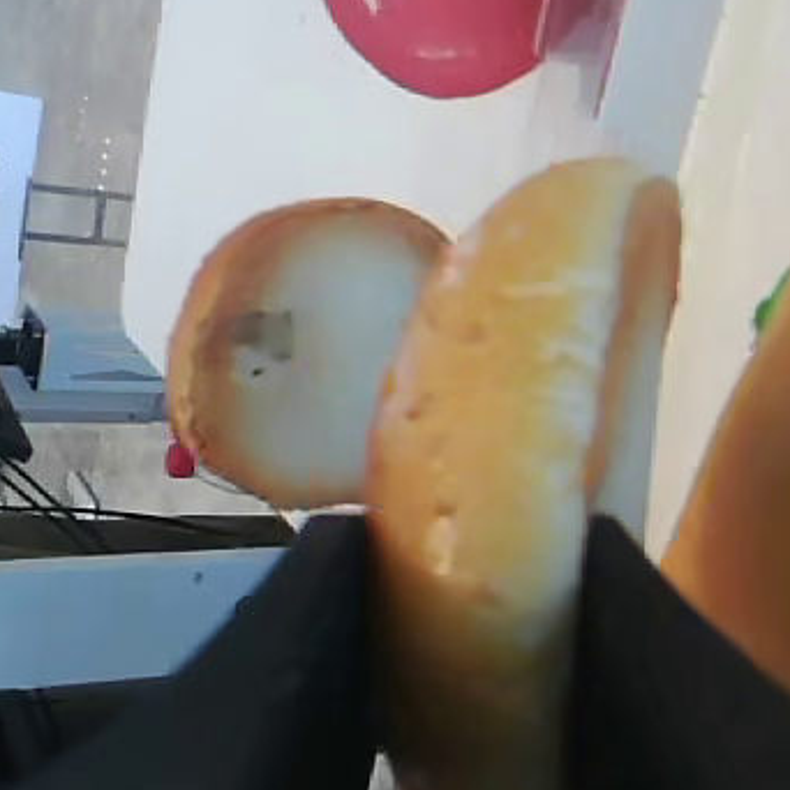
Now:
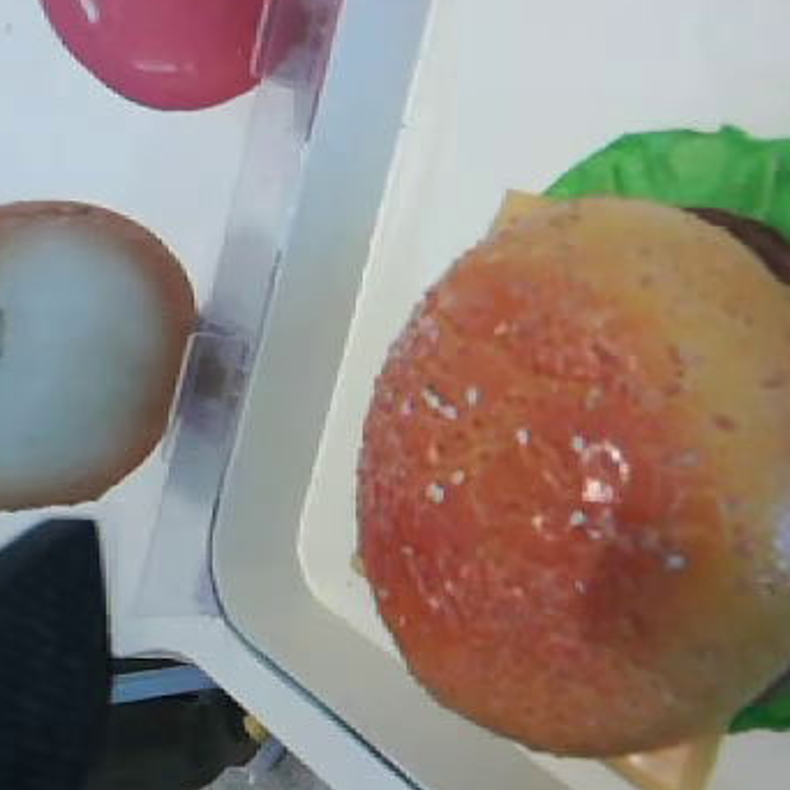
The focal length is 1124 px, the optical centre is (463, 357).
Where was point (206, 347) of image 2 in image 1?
hidden
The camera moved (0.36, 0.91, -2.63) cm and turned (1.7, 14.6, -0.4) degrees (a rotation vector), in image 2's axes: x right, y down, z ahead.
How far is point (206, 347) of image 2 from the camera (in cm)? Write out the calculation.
Same point in image 1: hidden, so can't triangulate
Depth by eye ≈ 33.1 cm
